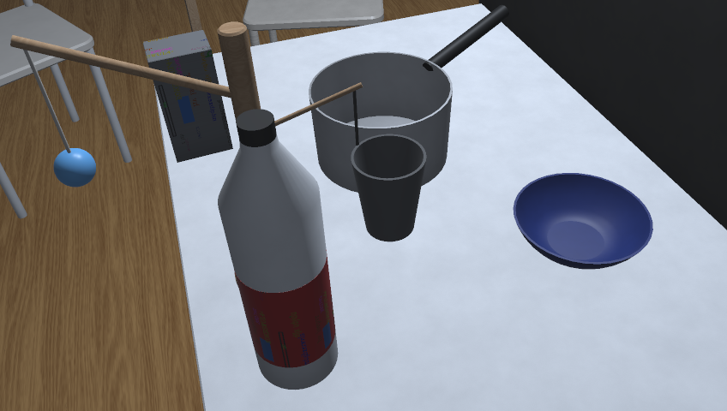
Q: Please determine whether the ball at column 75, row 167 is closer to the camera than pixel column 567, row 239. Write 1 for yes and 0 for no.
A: 1
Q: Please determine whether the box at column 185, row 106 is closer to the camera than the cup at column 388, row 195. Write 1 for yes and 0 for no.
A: 0
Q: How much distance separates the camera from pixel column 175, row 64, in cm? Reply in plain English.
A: I'd estimate 89 centimetres.
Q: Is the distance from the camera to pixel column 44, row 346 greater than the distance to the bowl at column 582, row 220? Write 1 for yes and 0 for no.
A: 1
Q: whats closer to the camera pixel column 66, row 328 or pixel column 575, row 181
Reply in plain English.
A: Should be pixel column 575, row 181.
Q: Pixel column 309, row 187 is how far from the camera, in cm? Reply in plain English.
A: Looks like 55 centimetres.
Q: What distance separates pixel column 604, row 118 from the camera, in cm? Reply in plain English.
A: The depth is 103 centimetres.
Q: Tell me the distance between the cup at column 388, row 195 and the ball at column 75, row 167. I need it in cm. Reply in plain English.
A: About 31 centimetres apart.
